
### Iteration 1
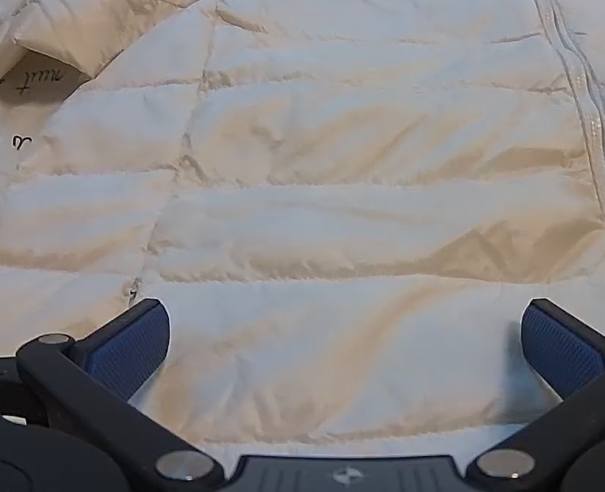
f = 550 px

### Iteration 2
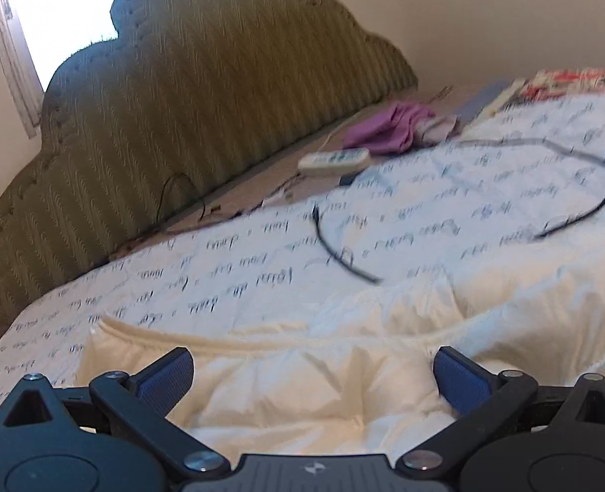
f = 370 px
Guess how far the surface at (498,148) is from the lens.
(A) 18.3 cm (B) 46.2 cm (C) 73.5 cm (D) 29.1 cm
(B)
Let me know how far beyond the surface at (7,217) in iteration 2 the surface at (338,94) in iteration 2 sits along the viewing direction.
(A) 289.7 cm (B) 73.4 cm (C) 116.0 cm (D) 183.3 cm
(B)
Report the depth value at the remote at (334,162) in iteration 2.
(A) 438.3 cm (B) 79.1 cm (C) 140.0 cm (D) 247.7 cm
(B)
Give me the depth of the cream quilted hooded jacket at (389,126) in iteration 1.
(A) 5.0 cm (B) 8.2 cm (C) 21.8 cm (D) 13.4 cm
(C)
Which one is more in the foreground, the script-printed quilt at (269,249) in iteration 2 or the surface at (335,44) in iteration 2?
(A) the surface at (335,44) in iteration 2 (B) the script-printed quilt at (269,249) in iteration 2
(B)
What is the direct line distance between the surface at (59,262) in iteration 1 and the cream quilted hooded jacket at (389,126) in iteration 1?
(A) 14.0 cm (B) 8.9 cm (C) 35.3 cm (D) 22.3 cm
(A)
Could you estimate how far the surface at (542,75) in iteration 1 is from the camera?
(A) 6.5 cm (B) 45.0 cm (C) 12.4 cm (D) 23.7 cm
(D)
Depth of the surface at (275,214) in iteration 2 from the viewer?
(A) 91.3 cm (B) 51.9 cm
(B)
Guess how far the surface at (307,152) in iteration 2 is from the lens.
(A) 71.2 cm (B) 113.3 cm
(B)
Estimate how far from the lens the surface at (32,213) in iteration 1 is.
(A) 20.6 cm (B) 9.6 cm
(A)
